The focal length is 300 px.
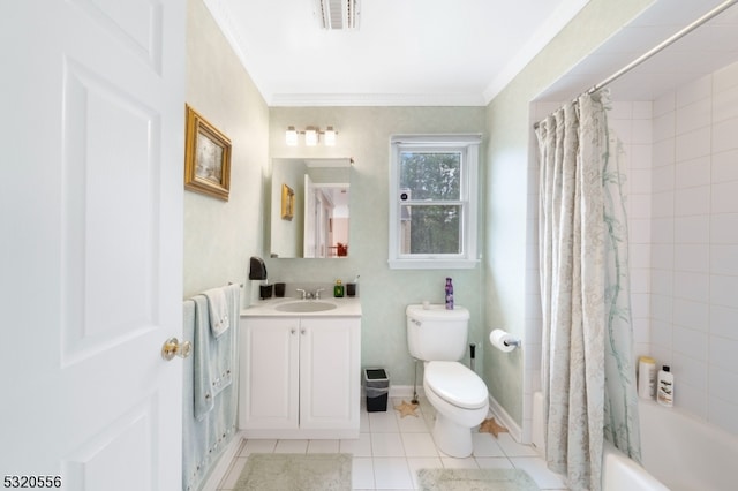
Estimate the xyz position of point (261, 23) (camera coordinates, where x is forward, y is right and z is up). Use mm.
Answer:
(1686, -614, 1263)

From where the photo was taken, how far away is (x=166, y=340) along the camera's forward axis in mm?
864

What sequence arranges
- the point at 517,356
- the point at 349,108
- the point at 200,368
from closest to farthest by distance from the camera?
the point at 200,368, the point at 517,356, the point at 349,108

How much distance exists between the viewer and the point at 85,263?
62 centimetres

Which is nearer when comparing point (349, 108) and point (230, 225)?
point (230, 225)

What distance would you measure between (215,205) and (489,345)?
87.7 inches

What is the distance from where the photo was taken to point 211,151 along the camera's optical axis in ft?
4.95

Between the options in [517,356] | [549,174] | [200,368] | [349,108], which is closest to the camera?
[200,368]

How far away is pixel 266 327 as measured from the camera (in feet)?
6.22

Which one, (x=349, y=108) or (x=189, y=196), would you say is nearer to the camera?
(x=189, y=196)

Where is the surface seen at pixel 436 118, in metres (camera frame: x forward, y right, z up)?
(2.48, 0.57, 1.07)

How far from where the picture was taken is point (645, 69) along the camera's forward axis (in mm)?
1510

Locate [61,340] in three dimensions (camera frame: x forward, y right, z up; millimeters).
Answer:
(562, -584, -181)

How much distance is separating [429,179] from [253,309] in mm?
1743

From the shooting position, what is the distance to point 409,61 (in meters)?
2.00

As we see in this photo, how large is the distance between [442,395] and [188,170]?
1783 mm

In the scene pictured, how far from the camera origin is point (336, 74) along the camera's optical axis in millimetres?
2152

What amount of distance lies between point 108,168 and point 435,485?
6.42 ft

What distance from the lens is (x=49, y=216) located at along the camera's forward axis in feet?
1.79

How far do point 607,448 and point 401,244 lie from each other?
1.71 m

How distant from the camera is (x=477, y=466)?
1729mm

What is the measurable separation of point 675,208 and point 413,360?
1.98 m

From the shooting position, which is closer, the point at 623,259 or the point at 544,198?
the point at 623,259
